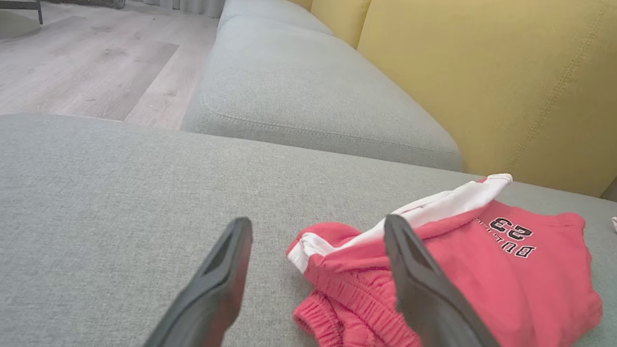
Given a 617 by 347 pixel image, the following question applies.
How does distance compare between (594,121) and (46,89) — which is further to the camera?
(46,89)

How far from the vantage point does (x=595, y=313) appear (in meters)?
0.239

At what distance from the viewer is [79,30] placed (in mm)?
2014

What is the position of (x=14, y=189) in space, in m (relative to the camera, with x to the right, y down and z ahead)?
(-0.228, 0.012, 0.260)

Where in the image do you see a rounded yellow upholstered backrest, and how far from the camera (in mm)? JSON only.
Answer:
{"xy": [517, 64], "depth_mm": 660}

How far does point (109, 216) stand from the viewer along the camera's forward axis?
0.250m

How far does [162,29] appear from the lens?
2497 mm

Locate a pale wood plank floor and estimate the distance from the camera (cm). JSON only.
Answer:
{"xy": [10, 71], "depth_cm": 132.1}

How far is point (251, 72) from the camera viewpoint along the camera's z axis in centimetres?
72.6

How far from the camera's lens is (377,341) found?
175mm

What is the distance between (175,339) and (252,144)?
0.384m

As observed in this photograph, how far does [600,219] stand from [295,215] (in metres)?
0.439

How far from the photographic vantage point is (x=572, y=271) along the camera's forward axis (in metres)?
0.272

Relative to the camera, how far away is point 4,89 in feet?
3.888

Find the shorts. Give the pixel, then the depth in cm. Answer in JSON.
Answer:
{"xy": [517, 280], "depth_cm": 21.9}

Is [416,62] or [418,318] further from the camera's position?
[416,62]

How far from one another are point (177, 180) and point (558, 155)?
0.691 meters

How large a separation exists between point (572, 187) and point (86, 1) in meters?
3.260

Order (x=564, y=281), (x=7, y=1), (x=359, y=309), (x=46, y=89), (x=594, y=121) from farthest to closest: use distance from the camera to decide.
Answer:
(x=7, y=1), (x=46, y=89), (x=594, y=121), (x=564, y=281), (x=359, y=309)

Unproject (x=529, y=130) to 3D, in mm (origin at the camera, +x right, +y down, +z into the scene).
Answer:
(419, -82, 633)
